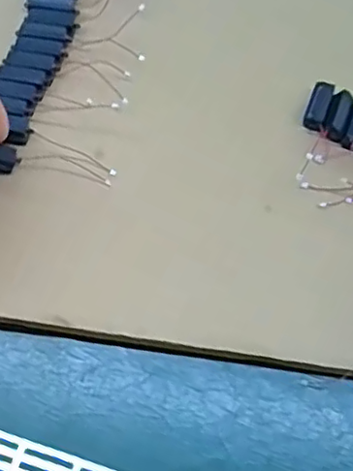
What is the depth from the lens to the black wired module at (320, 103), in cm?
35.5
